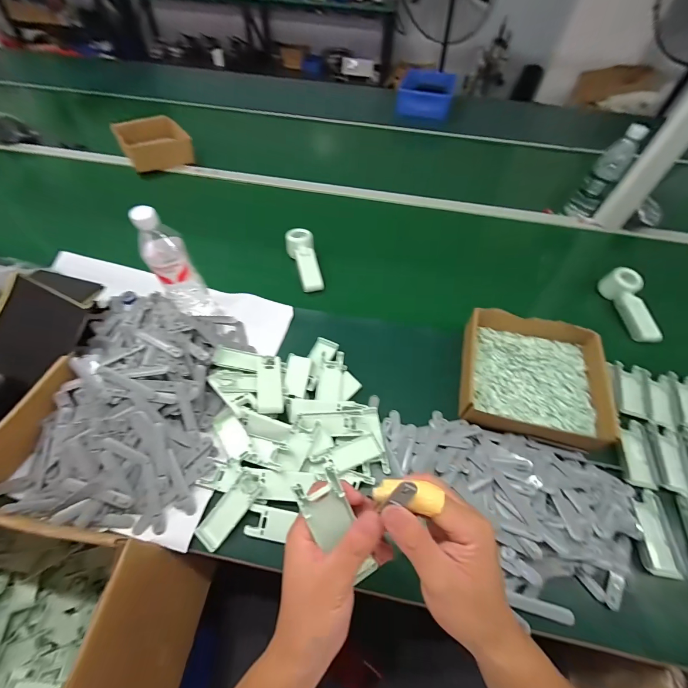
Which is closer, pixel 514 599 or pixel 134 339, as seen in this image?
pixel 514 599

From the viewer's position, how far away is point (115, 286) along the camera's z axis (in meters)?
0.81

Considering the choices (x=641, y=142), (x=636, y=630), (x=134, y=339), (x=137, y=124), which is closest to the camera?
(x=636, y=630)

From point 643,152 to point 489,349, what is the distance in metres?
0.67

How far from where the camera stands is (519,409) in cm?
54.7

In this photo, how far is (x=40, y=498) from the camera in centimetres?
45.2

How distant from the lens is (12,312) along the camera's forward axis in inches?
22.24

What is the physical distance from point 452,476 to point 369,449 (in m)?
0.12

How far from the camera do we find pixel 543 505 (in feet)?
1.44

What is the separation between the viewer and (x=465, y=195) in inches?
67.79

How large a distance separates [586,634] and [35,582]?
0.94 m

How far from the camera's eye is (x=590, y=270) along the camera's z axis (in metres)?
0.98

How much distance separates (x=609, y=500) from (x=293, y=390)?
18.82 inches

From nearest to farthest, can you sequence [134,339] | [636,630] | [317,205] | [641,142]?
[636,630]
[134,339]
[641,142]
[317,205]

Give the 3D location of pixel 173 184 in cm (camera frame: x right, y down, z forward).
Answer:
(-58.1, -54.3, 111.2)

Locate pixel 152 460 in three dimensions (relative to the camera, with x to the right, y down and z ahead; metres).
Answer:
(-0.275, 0.167, 0.468)

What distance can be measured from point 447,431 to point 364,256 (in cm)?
103.5

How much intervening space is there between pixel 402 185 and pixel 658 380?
1574mm

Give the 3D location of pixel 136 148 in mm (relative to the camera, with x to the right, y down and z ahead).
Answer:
(-601, -567, 945)

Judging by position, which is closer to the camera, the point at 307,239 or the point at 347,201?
the point at 307,239

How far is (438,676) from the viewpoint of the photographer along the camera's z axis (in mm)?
538

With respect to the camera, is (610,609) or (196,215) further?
(196,215)

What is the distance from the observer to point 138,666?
40.3cm
